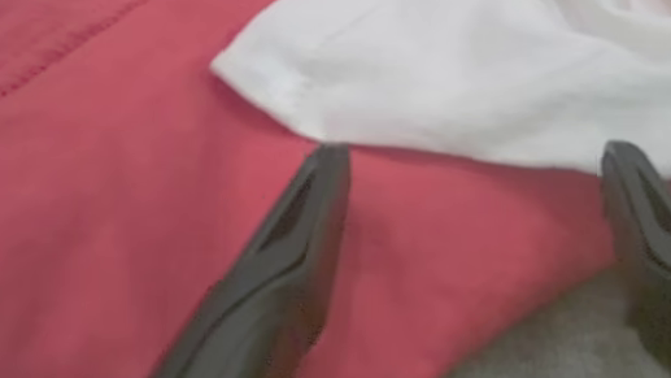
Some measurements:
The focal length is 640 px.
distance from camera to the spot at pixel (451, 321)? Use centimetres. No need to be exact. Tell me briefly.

11 centimeters.

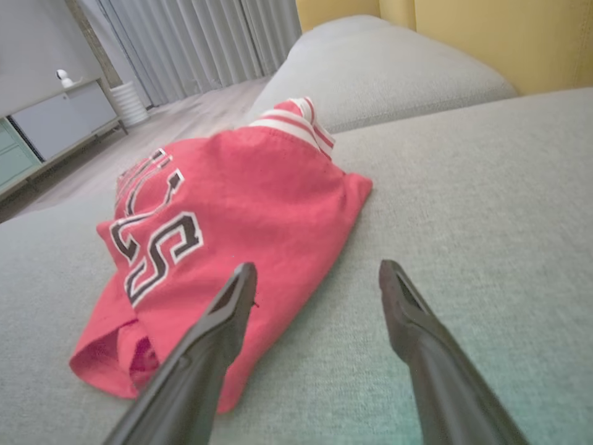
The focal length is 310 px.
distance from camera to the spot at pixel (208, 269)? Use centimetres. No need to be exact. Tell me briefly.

16 centimeters.

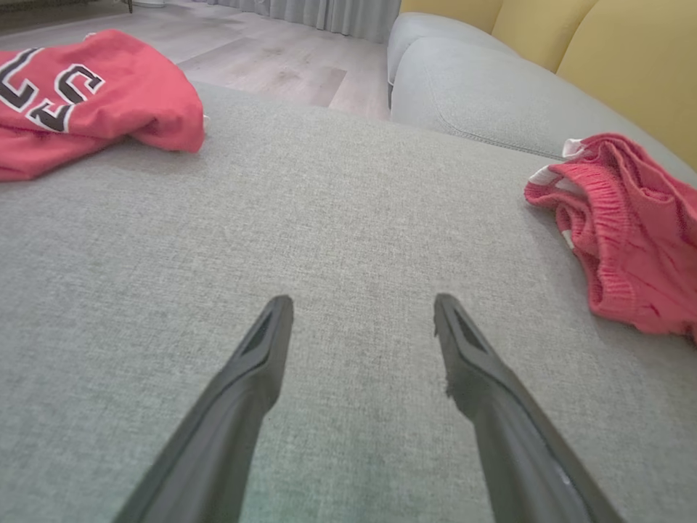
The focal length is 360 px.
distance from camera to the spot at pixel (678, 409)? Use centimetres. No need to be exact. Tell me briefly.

15 centimeters.

